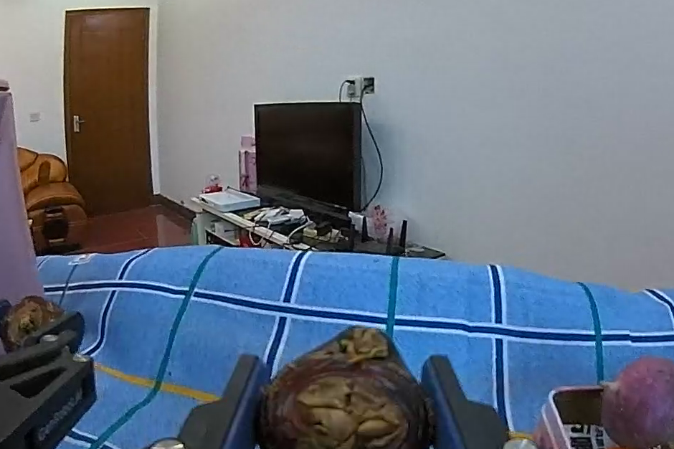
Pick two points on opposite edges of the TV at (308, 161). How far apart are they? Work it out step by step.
Actual size ≈ 44.2 cm
Edges: (308, 102), (309, 199)
Size in pixels = √((309 - 308)² + (199 - 102)²) = 97 px
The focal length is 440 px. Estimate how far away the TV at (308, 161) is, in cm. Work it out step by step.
Distance from the camera = focal length × actual size / size in pixels = 440 × 44.2 / 97 = 200.5 cm
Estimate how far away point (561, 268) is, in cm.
126.1
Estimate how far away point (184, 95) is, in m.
3.355
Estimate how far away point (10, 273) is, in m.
0.263
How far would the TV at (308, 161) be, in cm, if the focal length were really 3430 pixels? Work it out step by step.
Distance from the camera = focal length × actual size / size in pixels = 3430 × 44.2 / 97 = 1562.9 cm
